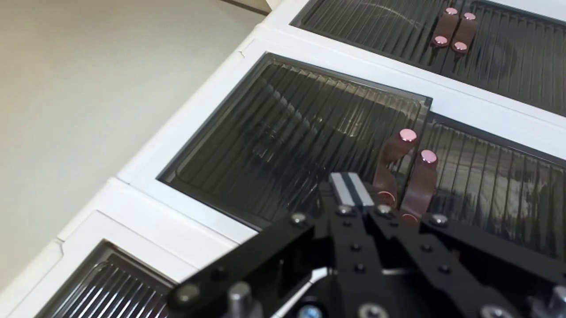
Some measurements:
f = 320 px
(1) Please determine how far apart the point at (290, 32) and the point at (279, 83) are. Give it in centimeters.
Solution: 9.1 cm.
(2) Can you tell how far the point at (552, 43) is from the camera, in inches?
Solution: 16.9 in.
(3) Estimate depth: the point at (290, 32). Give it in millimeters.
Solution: 415 mm.
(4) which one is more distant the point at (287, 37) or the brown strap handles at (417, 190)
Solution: The point at (287, 37).
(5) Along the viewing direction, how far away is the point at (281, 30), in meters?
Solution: 0.416 m.
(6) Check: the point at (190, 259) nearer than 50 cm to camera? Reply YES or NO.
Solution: YES.
